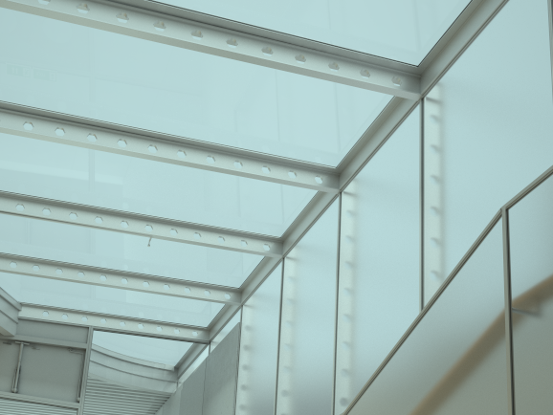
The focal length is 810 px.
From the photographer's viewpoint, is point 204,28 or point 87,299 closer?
point 204,28

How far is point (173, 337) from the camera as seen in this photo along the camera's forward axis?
13088mm

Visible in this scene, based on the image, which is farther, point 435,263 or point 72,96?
point 72,96

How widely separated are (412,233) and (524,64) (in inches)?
64.0

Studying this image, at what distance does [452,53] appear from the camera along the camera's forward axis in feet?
23.9

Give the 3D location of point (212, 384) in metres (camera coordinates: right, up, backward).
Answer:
(-0.98, -2.69, -12.38)

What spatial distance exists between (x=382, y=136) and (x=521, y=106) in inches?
92.1

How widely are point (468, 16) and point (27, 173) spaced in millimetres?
4806

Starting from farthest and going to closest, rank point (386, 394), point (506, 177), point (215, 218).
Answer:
point (215, 218)
point (506, 177)
point (386, 394)

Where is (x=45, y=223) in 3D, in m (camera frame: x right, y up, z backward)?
(-2.83, -0.19, -10.17)

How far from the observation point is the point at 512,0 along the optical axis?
260 inches

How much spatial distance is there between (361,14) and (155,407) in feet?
24.4

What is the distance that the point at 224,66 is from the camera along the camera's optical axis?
7.65 metres

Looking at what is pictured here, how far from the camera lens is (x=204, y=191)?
9.52 meters

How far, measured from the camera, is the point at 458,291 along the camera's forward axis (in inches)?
119

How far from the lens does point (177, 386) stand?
12.7 m

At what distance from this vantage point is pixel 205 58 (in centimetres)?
756

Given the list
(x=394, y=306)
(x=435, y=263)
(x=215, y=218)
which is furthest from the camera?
(x=215, y=218)

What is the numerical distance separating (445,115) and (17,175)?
15.4ft

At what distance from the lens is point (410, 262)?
704 centimetres

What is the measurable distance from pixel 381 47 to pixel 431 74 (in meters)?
0.51

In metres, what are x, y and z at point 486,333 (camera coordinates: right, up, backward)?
(0.71, -0.42, -2.76)

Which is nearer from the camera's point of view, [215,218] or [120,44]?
[120,44]
